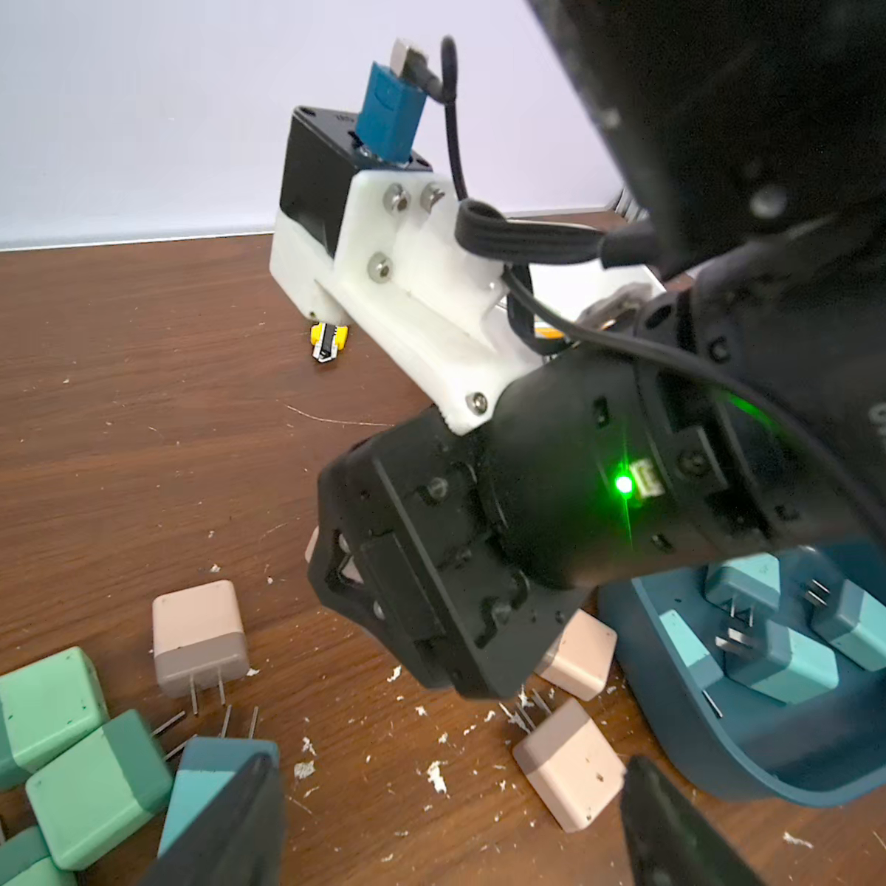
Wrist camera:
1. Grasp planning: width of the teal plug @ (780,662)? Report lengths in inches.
Probably around 1.7 in.
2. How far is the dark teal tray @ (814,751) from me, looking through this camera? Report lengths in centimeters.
Maybe 30.0 cm.
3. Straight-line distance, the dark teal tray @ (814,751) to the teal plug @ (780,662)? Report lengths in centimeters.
They're about 6.0 cm apart.
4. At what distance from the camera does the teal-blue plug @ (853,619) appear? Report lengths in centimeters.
Maybe 33.5 cm.
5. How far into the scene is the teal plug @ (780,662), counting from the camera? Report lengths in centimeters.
Its depth is about 29.2 cm.
